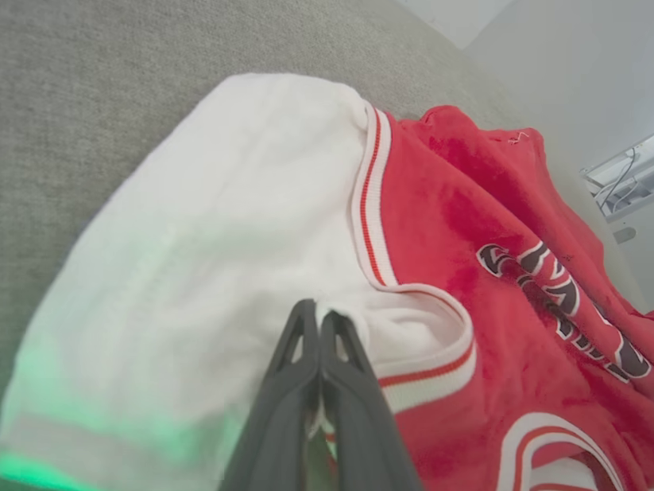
### Using depth, how far is pixel (193, 102) from pixel (369, 282)? (Unit: centimetres) No need to be exact. Number only.
8

### Using depth, how far is pixel (6, 368) from pixel (373, 65)? (Unit: centimetres) No need to be exact. Number only.
21

### Using depth, how far is pixel (18, 44) from pixel (27, 265)? (Unit: centimetres) No need to be exact. Number only.
6

### Give me the depth of pixel (18, 44). (Unit: centimetres) No need to be exact. Number only.
10

### Is distance camera to pixel (6, 368) smaller than 10 cm? True or false?
true

### Of the two, pixel (7, 114) and pixel (373, 65), which is closest to the camera?
pixel (7, 114)

